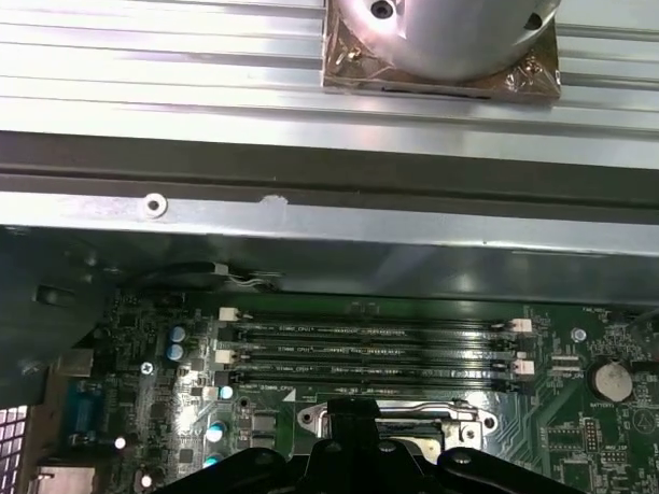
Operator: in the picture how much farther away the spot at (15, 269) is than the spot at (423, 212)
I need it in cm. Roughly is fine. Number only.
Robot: 4
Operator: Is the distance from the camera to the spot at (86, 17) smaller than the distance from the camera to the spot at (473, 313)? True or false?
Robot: false
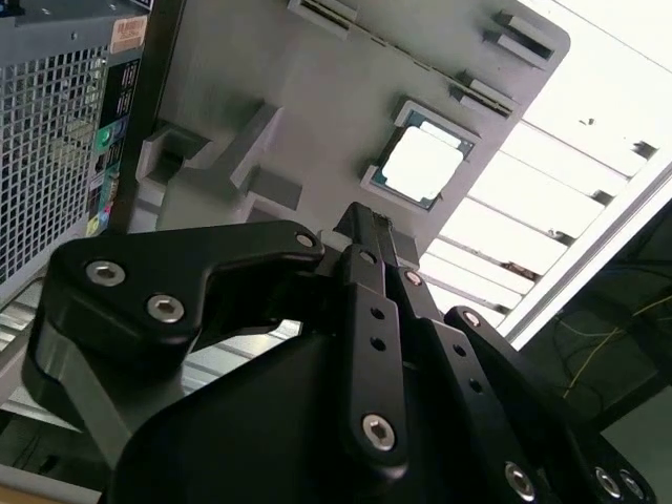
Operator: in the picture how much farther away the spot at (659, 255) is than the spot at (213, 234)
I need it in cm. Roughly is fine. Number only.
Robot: 109
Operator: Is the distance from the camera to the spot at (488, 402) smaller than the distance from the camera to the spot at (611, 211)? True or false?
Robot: true
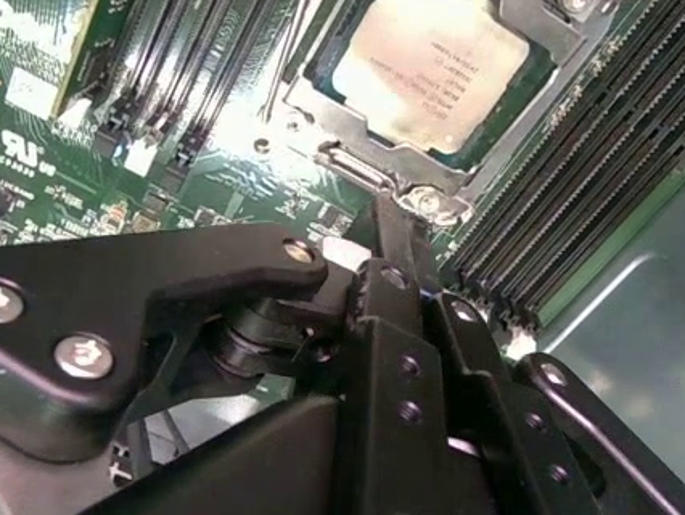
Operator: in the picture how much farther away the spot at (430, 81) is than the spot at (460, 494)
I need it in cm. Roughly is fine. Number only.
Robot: 9
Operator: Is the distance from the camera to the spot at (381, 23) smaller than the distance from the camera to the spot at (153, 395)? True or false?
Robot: false
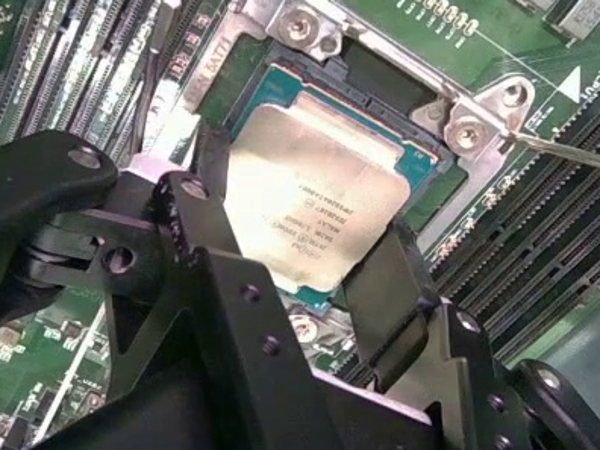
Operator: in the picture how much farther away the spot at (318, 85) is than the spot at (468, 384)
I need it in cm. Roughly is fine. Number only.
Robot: 4
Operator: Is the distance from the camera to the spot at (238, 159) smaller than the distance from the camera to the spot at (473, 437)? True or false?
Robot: false
